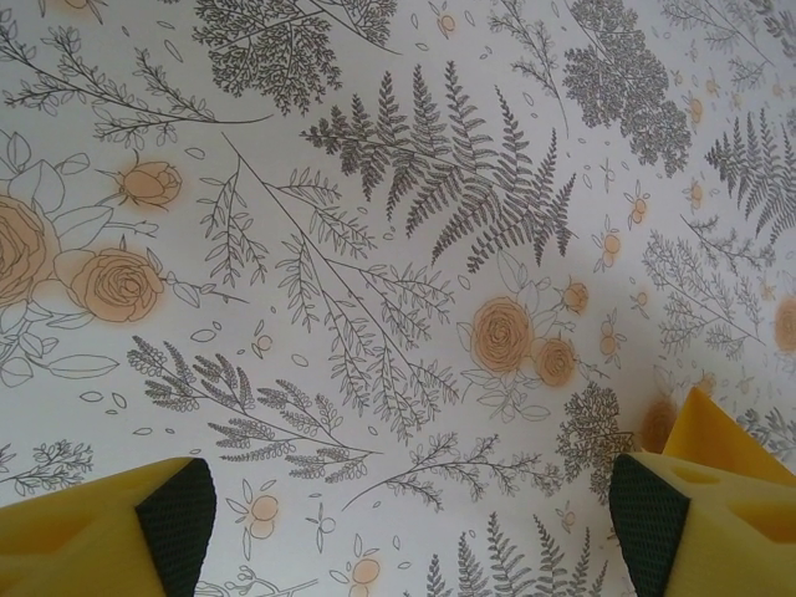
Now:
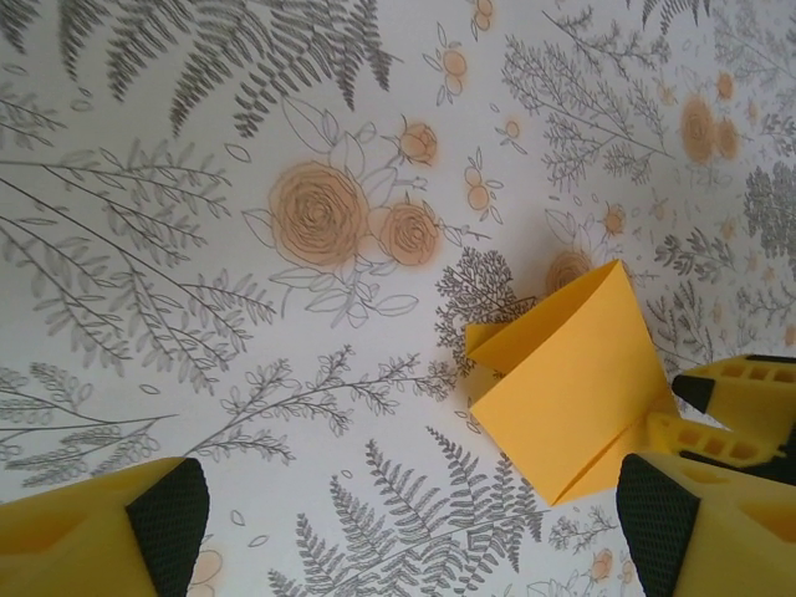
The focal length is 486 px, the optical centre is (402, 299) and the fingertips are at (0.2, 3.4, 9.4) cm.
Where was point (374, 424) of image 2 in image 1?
[499, 501]
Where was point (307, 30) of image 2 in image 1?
[524, 208]
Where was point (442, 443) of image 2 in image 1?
[541, 531]
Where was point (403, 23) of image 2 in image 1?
[583, 211]
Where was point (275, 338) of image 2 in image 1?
[453, 416]
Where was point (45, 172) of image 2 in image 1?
[359, 274]
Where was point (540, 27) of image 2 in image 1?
[676, 226]
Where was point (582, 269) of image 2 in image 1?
[672, 419]
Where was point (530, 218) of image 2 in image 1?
[641, 369]
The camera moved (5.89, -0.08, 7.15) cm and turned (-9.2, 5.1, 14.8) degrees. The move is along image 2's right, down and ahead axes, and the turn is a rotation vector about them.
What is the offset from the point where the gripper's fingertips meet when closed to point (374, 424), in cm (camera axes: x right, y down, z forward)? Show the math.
In image 1: (499, 501)
Lens distortion: small
Without the rotation = (499, 501) rotated by (9.2, -5.1, -14.8) degrees = (487, 389)
Shift in x = 487 - 374 = 113 px
Pixels from centre = 487 - 402 = 85 px
Depth = (focal length * move right - pixels from centre * move ahead) / shift = (486 * 5.89 - 85 * 7.15) / 113 = (2862.54 - 607.75) / 113 = 2254.79 / 113 = 20.0 cm
Right of the camera = (x - centre x) * depth / focal length = (374 - 402) * 20.0 / 486 = -1.2 cm
Down from the camera = (y - centre y) * depth / focal length = (424 - 299) * 20.0 / 486 = 5.1 cm
From the fingertips = (right, down, depth) - fingertips = (-1.2, 5.1, 20.0) - (0.2, 3.4, 9.4) = (-1.4, 1.7, 10.6) cm
Would closing now pinch that exact spot? no
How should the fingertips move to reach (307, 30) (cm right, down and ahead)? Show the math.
In image 1: (524, 208)
Lens distortion: small
Without the rotation = (524, 208) rotated by (9.2, -5.1, -14.8) degrees = (446, 103)
Shift in x = 446 - 307 = 139 px
Pixels from centre = 446 - 402 = 44 px
Depth = (focal length * move right - pixels from centre * move ahead) / shift = (486 * 5.89 - 44 * 7.15) / 139 = (2862.54 - 314.6) / 139 = 2547.94 / 139 = 18.3 cm
Right of the camera = (x - centre x) * depth / focal length = (307 - 402) * 18.3 / 486 = -3.6 cm
Down from the camera = (y - centre y) * depth / focal length = (30 - 299) * 18.3 / 486 = -10.1 cm
From the fingertips = (right, down, depth) - fingertips = (-3.6, -10.1, 18.3) - (0.2, 3.4, 9.4) = (-3.8, -13.5, 8.9) cm
Would closing now pinch that exact spot? no
